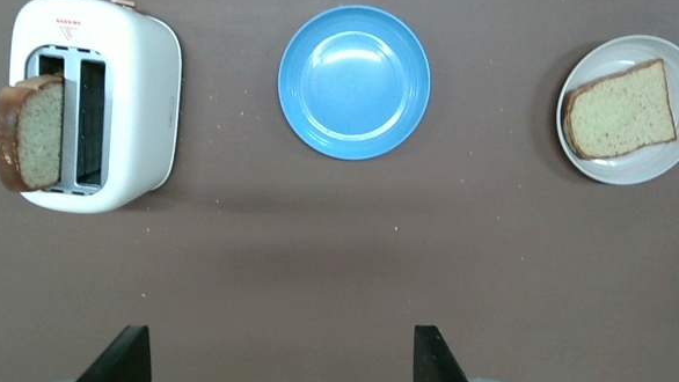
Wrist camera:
Q1. does the gripper need to shift left to line up with the toaster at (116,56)
Yes or no?
A1. yes

Q2. For the gripper to line up with the toaster, what vertical move in the gripper's frame is needed in centimetres?
A2. 14.6 cm up

Q3. Distance the end effector must still advance to come level with the toaster in centimetres?
A3. about 29.2 cm

